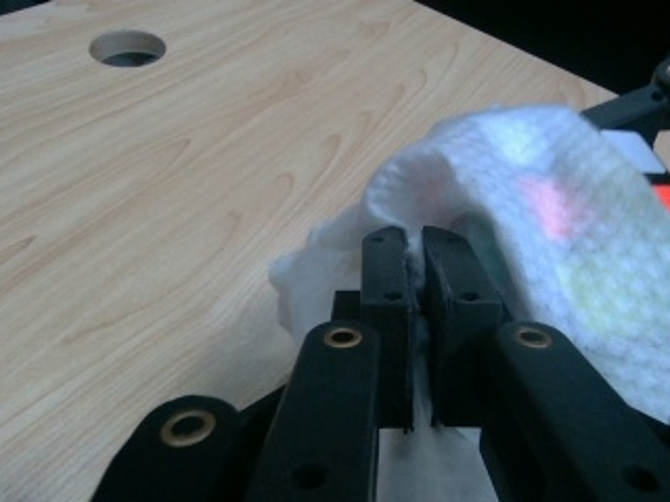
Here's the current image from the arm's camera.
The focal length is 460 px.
Prompt: how far away is the white wet wipe at 553,241 from the camera in this shot
A. 9.7 centimetres
B. 5.0 centimetres
Response: A

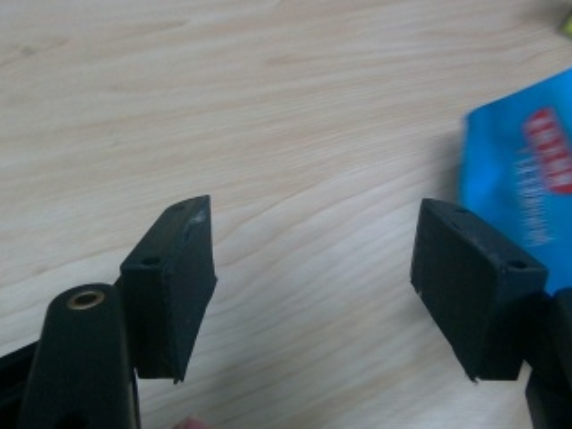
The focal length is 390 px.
Prompt: how far away is the wipes pack at 560,188 from the camera in this shot
A. 9.4 centimetres
B. 6.7 centimetres
C. 13.3 centimetres
D. 4.7 centimetres
Response: C

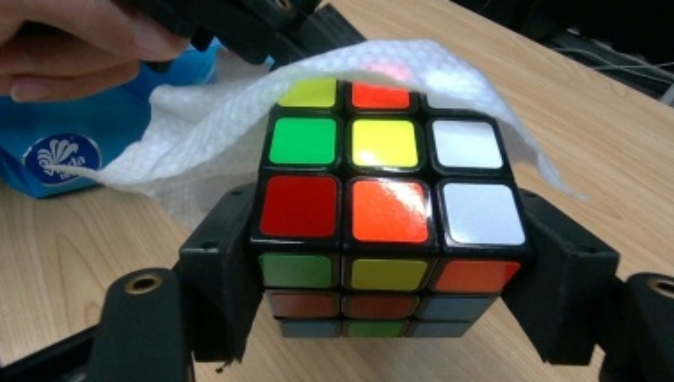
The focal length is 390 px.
Prompt: how far away is the scrambled colour cube at 390,201 from the camera in this shot
A. 23.2 centimetres
B. 6.9 centimetres
C. 3.8 centimetres
D. 12.7 centimetres
Response: B

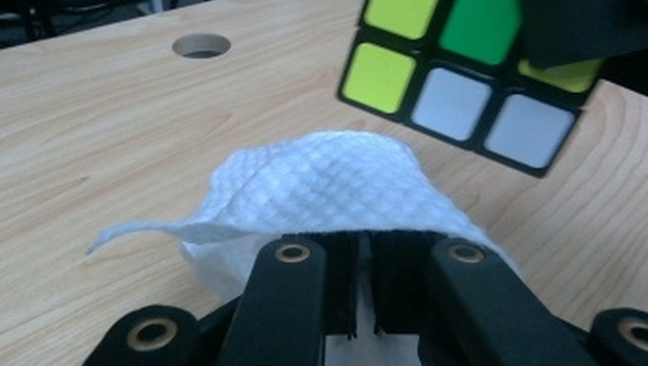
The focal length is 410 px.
Prompt: how far away is the cube at 446,63 from the camera in this shot
A. 9.5 centimetres
B. 6.0 centimetres
Response: A

